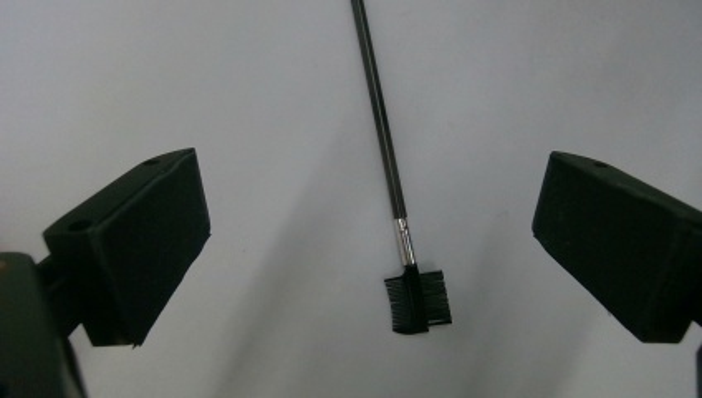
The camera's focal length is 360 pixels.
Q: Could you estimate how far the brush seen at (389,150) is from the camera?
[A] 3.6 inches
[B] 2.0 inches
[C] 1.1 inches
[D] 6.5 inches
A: [D]
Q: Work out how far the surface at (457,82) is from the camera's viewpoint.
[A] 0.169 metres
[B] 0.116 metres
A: [A]
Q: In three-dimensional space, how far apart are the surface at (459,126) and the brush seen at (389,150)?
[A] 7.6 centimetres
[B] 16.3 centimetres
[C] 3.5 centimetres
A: [C]
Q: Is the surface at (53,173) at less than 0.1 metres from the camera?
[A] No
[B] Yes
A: [A]
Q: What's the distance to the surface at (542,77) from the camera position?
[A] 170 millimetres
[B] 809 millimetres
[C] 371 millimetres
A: [A]
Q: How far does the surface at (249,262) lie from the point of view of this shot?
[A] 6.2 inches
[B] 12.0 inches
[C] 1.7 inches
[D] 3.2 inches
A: [A]
